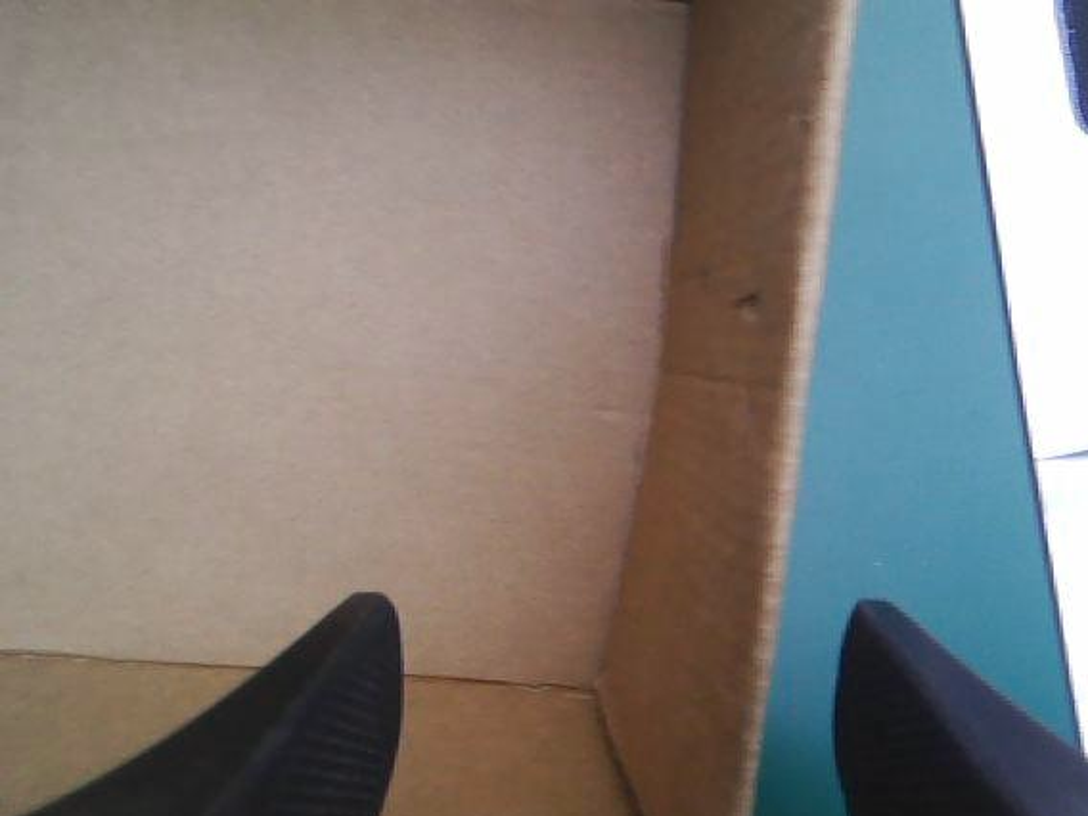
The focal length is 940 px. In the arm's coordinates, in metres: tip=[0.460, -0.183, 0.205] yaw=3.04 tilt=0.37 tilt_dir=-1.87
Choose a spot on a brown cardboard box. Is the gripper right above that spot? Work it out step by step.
Brown cardboard box: at (380, 307)
Spot straight below the gripper: (577, 533)
Gap right in the image ~ -0.053 m
Gap up in the image ~ 0.058 m
Image right, in the arm's axes = (cos(yaw), sin(yaw)) = (cos(3.04), sin(3.04)) = (-0.995, 0.101)
Image up, in the arm's axes = (-sin(yaw), cos(yaw)) = (-0.101, -0.995)
Move = gap right * image right + gap up * image up = -0.053 * (-0.995, 0.101) + 0.058 * (-0.101, -0.995) = (0.047, -0.063) m
Goal = tip + move = (0.460, -0.183) + (0.047, -0.063) = (0.507, -0.246) m
Distance to move = sqrt(0.047**2 + (-0.063)**2) = 0.079 m
Lined up (within 0.02 m)? 0.079 >= 0.02, so no
